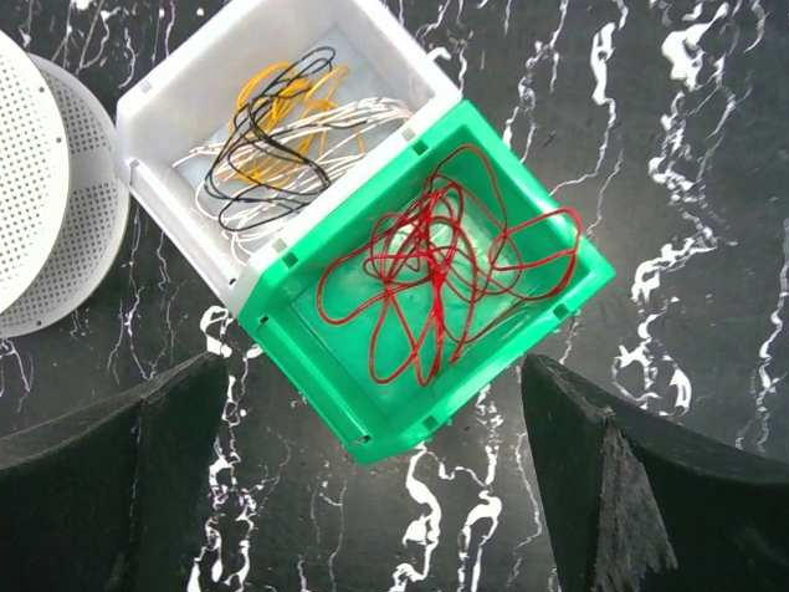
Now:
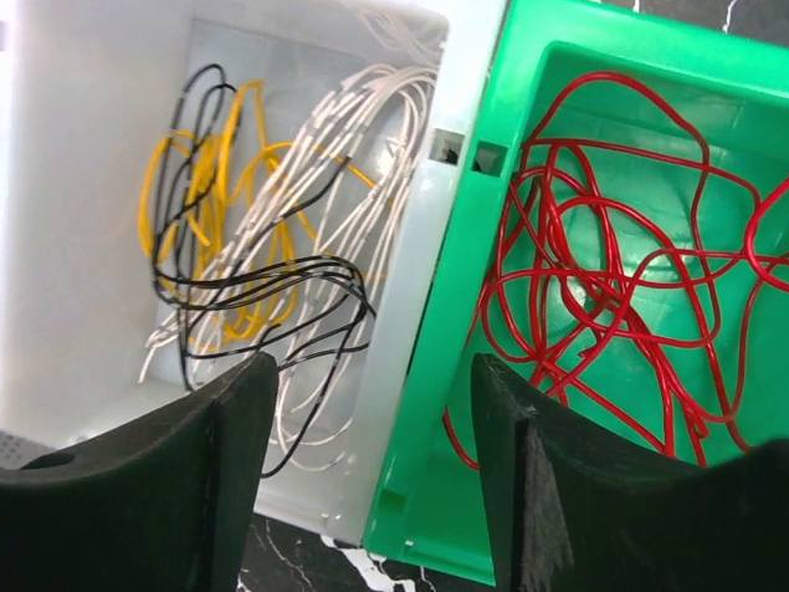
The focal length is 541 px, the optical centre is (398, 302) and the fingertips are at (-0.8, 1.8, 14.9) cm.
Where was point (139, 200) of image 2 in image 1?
[252, 79]
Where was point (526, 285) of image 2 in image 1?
[401, 241]
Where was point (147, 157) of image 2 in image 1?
[268, 64]
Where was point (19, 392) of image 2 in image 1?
[145, 114]
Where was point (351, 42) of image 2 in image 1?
[397, 85]
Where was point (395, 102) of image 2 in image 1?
[398, 122]
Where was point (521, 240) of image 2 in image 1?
[412, 218]
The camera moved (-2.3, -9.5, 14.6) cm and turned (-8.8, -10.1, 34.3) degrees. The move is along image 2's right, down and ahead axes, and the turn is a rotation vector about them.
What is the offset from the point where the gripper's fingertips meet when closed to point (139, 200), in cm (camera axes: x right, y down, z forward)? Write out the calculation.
Same point in image 1: (252, 79)
Lens distortion: small
With the camera's turn undone = (252, 79) rotated by (8.8, 10.1, -34.3) degrees = (215, 93)
Disparity in y = 93 − 200 = -107 px
Pixels from centre = 93 − 302 = -209 px
Depth = (focal length × move down − pixels from centre × move ahead) ÷ disparity = (541 × (-9.5) − (-209) × 14.6) ÷ (-107) = (-5139.5 − (-3051.4)) ÷ (-107) = -2088.1 ÷ (-107) = 19.5 cm
Right of the camera = (x − centre x) × depth ÷ focal length = (139 − 398) × 19.5 ÷ 541 = -9.3 cm
Down from the camera = (y − centre y) × depth ÷ focal length = (200 − 302) × 19.5 ÷ 541 = -3.7 cm
From the fingertips = (right, down, depth) − fingertips = (-9.3, -3.7, 19.5) − (-0.8, 1.8, 14.9) = (-8.5, -5.5, 4.6) cm
Between the fingers? no
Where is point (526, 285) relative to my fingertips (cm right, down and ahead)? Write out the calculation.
Same point in image 1: (401, 241)
Lens distortion: small
With the camera's turn undone = (401, 241) rotated by (8.8, 10.1, -34.3) degrees = (432, 139)
Disparity in y = 139 − 285 = -146 px
Pixels from centre = 139 − 302 = -163 px
Depth = (focal length × move down − pixels from centre × move ahead) ÷ disparity = (541 × (-9.5) − (-163) × 14.6) ÷ (-146) = (-5139.5 − (-2379.8)) ÷ (-146) = -2759.7 ÷ (-146) = 18.9 cm
Right of the camera = (x − centre x) × depth ÷ focal length = (526 − 398) × 18.9 ÷ 541 = 4.5 cm
Down from the camera = (y − centre y) × depth ÷ focal length = (285 − 302) × 18.9 ÷ 541 = -0.6 cm
From the fingertips = (right, down, depth) − fingertips = (4.5, -0.6, 18.9) − (-0.8, 1.8, 14.9) = (5.3, -2.4, 4.0) cm
Between the fingers? no
